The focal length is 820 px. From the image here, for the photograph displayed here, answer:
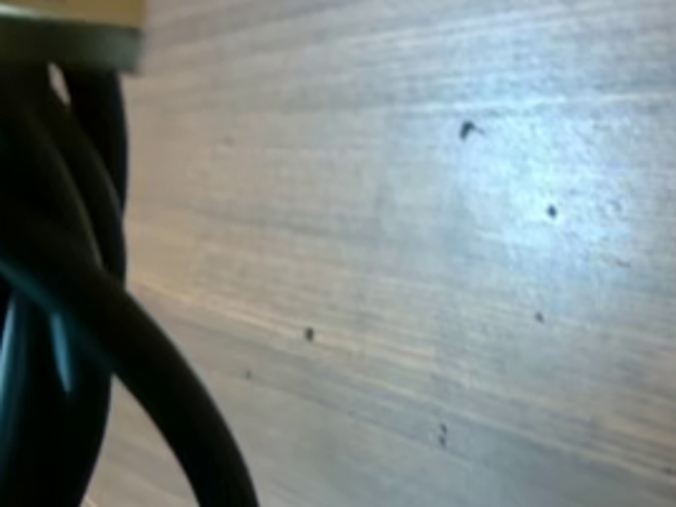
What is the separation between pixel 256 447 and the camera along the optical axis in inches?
13.92

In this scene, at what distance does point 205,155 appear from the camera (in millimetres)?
401

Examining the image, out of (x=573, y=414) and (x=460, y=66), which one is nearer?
(x=573, y=414)

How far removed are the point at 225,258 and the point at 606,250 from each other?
190 mm

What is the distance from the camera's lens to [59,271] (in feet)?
0.251

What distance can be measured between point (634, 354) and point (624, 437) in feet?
0.080

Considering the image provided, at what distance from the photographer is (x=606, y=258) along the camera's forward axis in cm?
24.4

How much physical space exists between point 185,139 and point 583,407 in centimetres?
25.0

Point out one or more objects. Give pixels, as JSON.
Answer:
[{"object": "cables", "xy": [23, 359]}]

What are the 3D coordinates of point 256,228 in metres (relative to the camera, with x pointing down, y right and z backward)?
(-0.011, -0.037, -0.367)

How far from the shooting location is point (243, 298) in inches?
14.52

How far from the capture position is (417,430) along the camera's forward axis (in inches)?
11.43

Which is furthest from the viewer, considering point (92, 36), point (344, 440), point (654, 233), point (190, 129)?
point (190, 129)

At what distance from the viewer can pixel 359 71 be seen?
0.329 m

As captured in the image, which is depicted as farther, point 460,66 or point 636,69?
point 460,66

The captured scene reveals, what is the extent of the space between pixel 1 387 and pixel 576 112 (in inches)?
8.49

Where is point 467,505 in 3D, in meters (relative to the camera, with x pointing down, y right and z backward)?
(0.085, 0.044, -0.272)

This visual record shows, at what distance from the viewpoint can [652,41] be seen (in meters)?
0.241
